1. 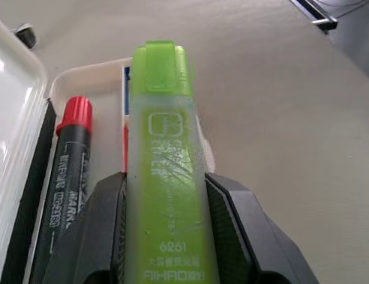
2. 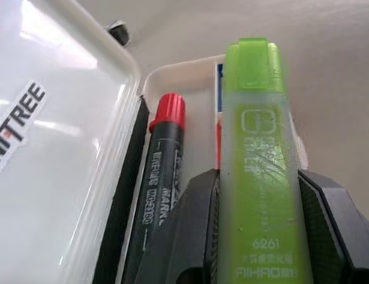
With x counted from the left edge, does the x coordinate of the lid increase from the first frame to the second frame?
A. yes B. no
A
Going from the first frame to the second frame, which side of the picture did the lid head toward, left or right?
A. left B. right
B
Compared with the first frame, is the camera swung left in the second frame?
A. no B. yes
B
